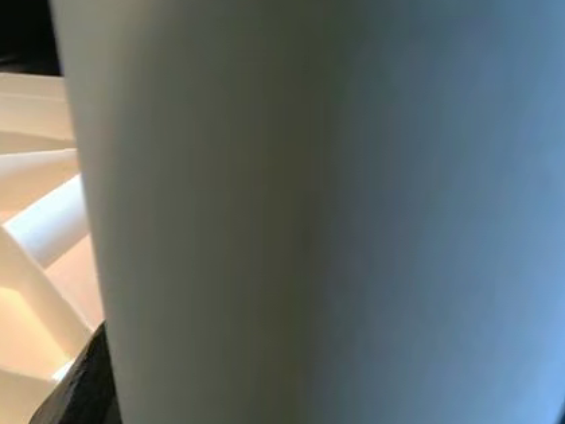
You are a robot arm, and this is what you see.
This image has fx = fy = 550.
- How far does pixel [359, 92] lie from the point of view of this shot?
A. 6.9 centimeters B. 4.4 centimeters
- B
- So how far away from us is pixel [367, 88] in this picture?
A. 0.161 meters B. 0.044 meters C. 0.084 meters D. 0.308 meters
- B
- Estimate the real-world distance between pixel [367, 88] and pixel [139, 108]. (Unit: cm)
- 2.0 centimeters
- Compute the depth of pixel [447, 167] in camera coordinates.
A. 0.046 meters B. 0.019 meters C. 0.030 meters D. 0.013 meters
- A
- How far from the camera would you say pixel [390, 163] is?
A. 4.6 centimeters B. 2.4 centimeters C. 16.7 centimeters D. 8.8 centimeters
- A
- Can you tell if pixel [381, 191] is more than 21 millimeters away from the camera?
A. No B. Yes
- B
